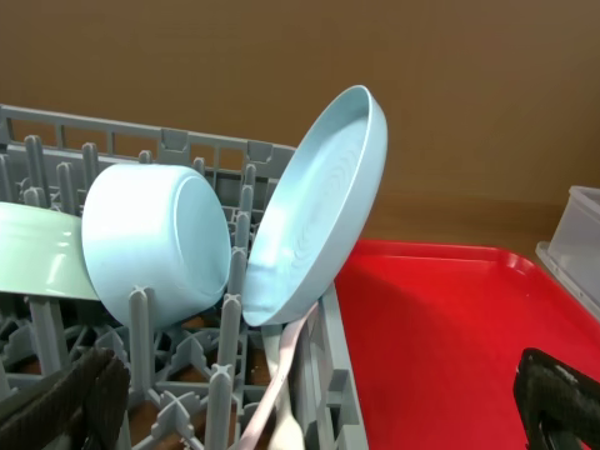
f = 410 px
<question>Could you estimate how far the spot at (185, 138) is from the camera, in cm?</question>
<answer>About 45.5 cm.</answer>
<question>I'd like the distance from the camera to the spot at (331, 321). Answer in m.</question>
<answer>About 0.223 m.</answer>
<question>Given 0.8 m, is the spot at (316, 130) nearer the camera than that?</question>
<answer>Yes.</answer>
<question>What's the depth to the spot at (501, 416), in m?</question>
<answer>About 0.301 m.</answer>
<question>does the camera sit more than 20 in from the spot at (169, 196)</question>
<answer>No.</answer>
